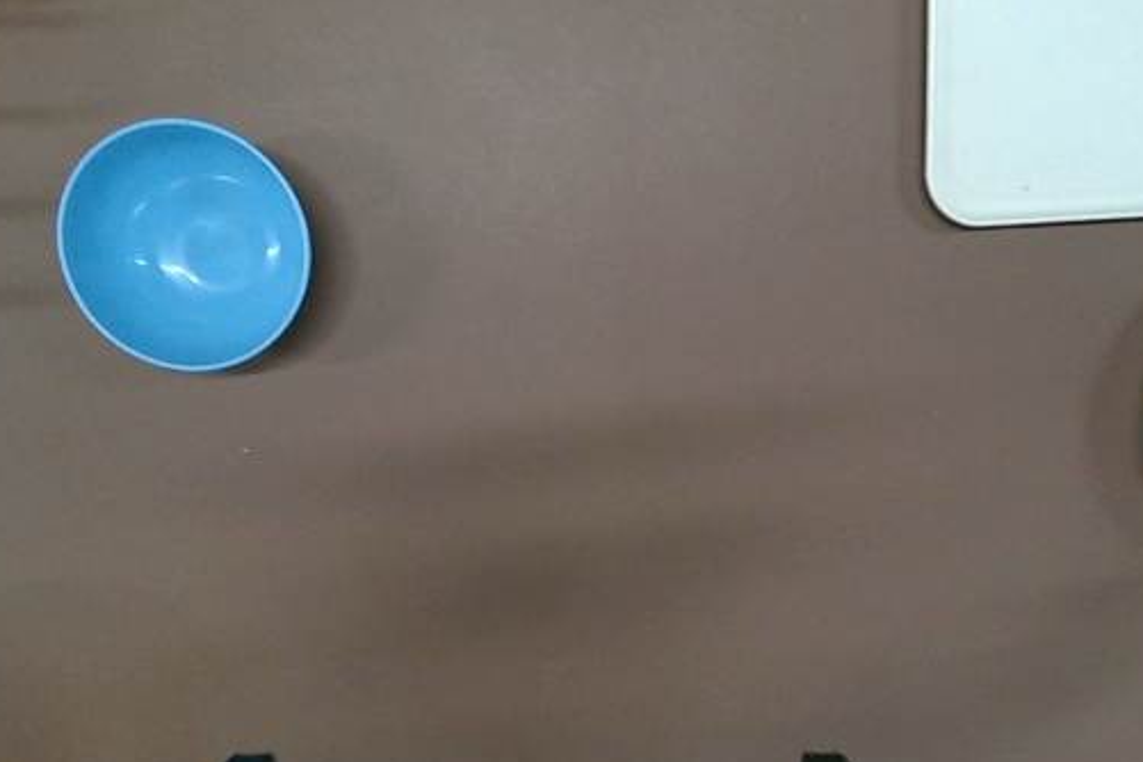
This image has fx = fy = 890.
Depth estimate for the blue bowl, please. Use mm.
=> 516
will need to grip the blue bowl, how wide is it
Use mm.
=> 131
